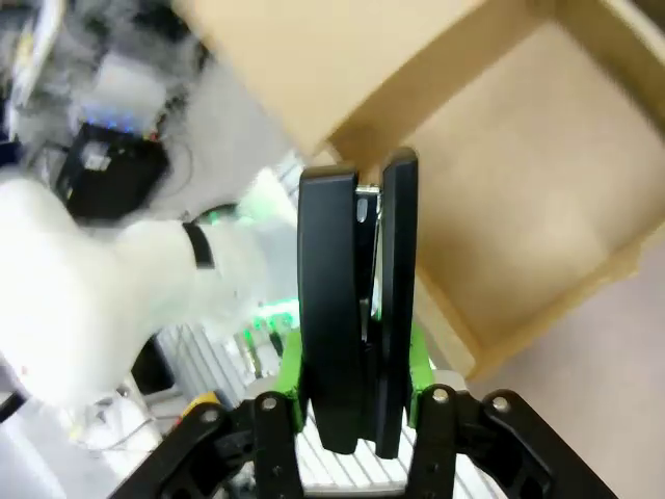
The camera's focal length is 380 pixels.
| depth at the black stapler at (335, 260) | 11.2 cm. |
| 3D distance between point (258, 250) and the black stapler at (335, 260) | 35.2 cm. |
| point (218, 280) distance to camera | 38.5 cm. |
| lens-to-point (107, 442) distance | 63.7 cm. |
| sensor-to-point (549, 51) distance | 24.4 cm. |
| true distance point (280, 77) to point (107, 442) | 78.1 cm. |
| depth to point (278, 421) | 10.1 cm. |
